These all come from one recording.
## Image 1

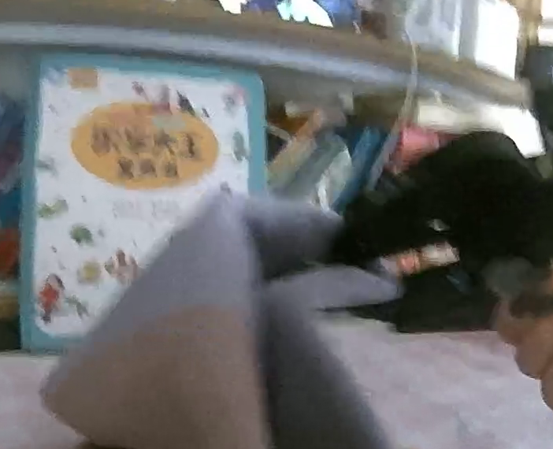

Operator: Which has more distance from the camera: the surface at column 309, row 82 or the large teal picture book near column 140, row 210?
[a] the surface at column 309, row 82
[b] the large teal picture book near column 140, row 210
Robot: [a]
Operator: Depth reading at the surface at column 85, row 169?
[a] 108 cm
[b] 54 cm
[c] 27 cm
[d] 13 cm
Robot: [b]
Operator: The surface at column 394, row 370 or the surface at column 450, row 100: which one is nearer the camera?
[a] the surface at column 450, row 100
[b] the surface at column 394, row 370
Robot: [b]
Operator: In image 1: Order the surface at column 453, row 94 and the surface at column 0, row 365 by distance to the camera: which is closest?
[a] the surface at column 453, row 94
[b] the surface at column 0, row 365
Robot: [b]
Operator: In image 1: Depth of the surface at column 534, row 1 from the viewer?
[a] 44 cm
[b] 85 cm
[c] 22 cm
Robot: [b]
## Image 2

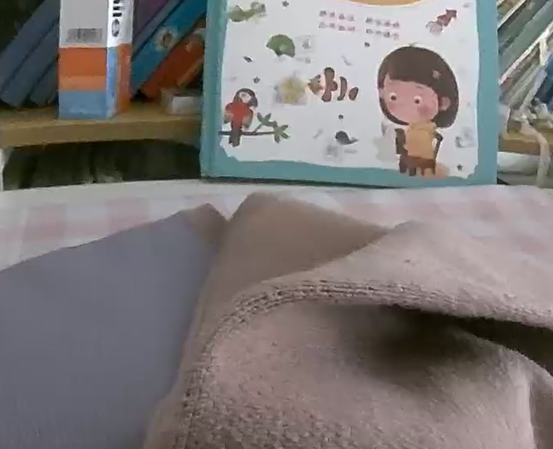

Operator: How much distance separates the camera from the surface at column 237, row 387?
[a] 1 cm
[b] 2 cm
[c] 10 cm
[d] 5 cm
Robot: [c]
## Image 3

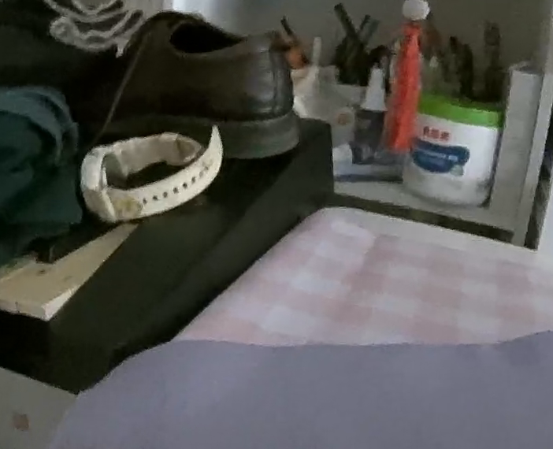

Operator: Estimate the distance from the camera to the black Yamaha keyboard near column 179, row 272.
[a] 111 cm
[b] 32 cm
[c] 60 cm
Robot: [b]
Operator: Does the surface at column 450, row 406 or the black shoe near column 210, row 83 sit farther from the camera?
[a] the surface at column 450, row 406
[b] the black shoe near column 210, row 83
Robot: [b]
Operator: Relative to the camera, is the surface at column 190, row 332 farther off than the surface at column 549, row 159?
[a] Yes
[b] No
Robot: [b]
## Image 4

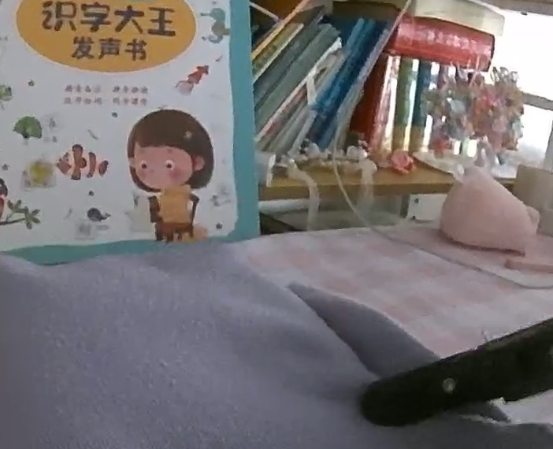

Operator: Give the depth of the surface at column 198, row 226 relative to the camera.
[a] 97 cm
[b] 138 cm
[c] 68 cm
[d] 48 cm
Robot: [d]
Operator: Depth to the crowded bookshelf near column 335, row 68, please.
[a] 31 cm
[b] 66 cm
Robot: [b]
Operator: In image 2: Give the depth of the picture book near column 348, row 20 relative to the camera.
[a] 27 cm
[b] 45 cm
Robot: [b]
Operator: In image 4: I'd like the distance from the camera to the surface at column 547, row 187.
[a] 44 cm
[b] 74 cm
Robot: [b]
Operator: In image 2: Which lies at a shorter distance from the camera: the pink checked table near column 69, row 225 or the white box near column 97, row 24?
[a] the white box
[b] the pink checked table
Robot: [b]
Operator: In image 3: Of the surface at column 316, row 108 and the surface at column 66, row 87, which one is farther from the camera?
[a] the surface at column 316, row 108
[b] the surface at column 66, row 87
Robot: [a]
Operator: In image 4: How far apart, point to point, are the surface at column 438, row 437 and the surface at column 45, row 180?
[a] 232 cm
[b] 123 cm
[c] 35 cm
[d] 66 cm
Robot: [c]
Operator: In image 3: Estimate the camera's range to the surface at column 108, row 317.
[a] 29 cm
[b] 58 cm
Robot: [a]
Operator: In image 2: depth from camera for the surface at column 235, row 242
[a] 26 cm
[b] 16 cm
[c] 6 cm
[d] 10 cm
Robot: [a]
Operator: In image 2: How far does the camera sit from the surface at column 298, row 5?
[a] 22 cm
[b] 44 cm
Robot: [b]
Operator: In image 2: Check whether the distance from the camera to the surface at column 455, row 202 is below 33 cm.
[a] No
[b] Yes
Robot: [a]
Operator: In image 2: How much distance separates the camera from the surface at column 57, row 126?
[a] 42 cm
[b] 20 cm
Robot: [a]
